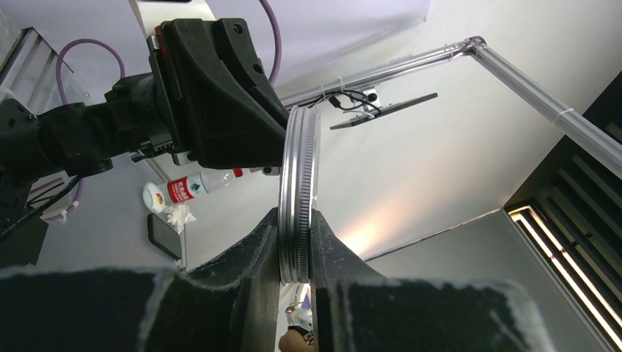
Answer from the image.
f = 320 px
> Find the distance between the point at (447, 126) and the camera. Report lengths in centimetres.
149.3 centimetres
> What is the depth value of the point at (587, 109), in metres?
1.799 metres
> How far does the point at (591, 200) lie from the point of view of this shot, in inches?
89.5 inches
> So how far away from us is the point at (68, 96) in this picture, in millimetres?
579 millimetres
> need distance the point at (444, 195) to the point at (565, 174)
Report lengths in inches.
44.3 inches
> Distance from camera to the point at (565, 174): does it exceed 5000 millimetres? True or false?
false
